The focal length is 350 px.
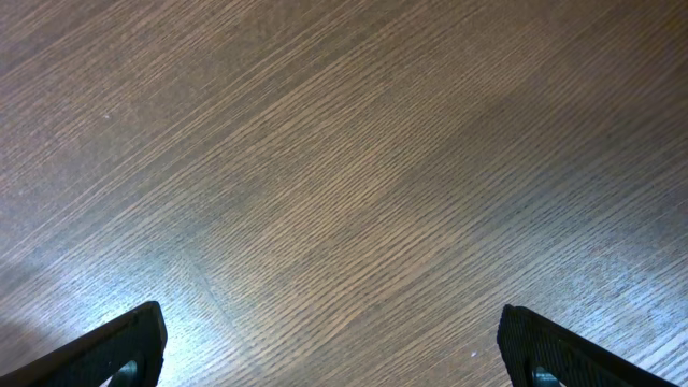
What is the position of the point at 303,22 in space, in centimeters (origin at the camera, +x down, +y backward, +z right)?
(-11.2, -22.8, -2.4)

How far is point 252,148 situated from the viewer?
225mm

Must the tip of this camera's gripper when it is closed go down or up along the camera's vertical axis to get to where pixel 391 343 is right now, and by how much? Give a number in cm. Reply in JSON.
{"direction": "down", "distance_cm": 5.8}

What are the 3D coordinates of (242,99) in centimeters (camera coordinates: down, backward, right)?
(-6.1, -22.7, -6.4)

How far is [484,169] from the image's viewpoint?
0.22 metres

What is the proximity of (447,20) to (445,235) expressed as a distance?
13.7cm

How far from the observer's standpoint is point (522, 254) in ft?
0.69

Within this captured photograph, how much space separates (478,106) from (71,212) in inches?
10.80

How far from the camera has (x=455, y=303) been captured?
0.21 m

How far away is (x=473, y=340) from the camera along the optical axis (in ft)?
0.69

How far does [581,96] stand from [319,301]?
8.14 inches

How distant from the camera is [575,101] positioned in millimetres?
215

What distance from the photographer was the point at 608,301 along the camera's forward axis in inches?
8.15

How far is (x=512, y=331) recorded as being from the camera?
8.9 cm

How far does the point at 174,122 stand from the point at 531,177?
231 millimetres

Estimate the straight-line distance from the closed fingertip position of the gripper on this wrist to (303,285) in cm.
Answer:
12.8

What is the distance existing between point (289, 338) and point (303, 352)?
12 millimetres

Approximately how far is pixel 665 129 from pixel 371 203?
18.5cm

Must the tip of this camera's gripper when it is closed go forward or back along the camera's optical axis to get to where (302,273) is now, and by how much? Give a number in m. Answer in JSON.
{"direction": "forward", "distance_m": 0.124}

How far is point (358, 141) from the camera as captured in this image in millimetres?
221

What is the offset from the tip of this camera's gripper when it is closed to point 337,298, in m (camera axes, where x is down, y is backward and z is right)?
(0.031, -0.122, -0.002)

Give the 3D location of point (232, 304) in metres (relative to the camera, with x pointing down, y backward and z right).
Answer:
(0.071, -0.220, -0.068)
